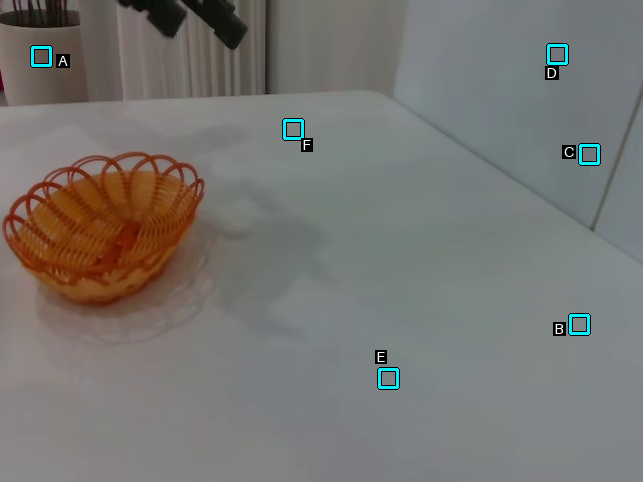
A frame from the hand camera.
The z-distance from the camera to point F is 0.74 m.
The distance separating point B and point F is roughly 0.43 m.
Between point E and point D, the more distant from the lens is point D.
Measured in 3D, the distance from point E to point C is 0.32 m.
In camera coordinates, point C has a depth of 0.56 m.
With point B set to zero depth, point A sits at 1.07 m.
